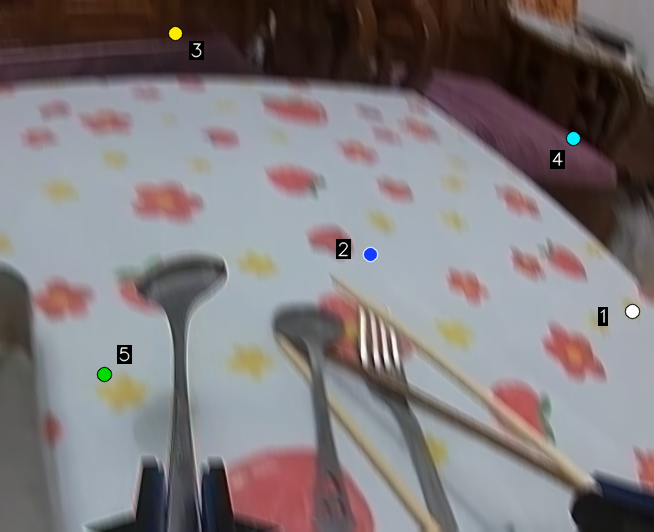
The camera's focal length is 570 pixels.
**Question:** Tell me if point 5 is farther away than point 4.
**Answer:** nope

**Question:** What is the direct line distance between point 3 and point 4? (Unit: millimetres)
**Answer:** about 1044mm

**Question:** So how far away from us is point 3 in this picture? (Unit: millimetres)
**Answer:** about 1221mm

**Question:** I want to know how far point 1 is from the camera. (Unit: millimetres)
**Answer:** about 486mm

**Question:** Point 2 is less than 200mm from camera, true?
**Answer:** nope

